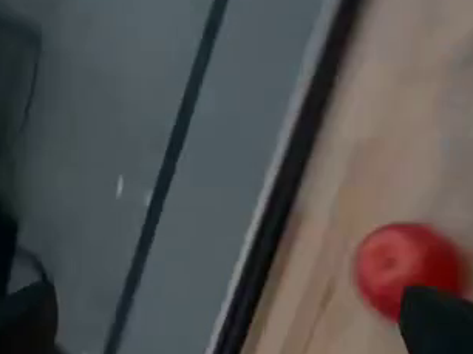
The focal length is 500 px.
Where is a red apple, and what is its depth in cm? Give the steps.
Pixel: (404, 265)
Edges: (357, 287), (456, 246)
Span in the image = √((456 - 357)² + (287 - 246)²) = 107 px
Actual span ≈ 7.6 cm
Depth = focal length · actual span / span in the image = 500 · 7.6 / 107 = 35.5 cm
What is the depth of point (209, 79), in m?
1.87
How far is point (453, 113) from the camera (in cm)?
40.6
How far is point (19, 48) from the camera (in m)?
2.64
